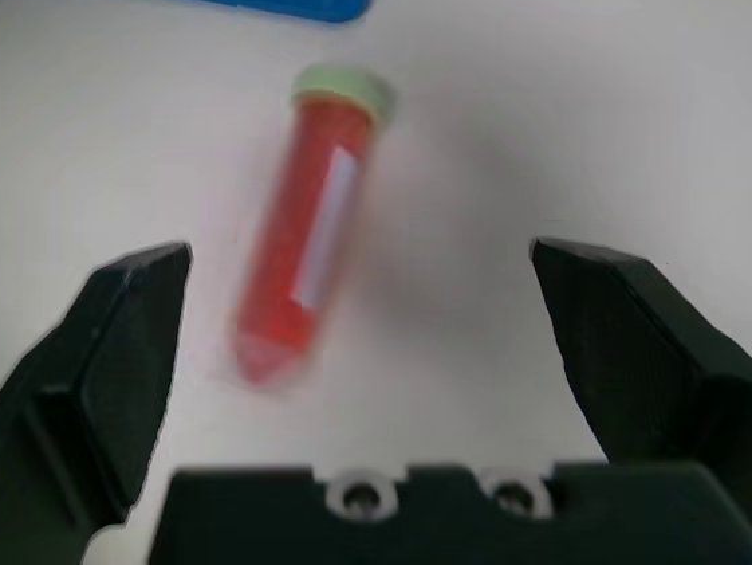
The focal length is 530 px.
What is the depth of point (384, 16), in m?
0.225
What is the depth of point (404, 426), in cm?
18.0
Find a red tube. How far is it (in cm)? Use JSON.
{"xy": [299, 239], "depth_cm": 17.7}
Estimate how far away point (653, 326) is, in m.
0.068
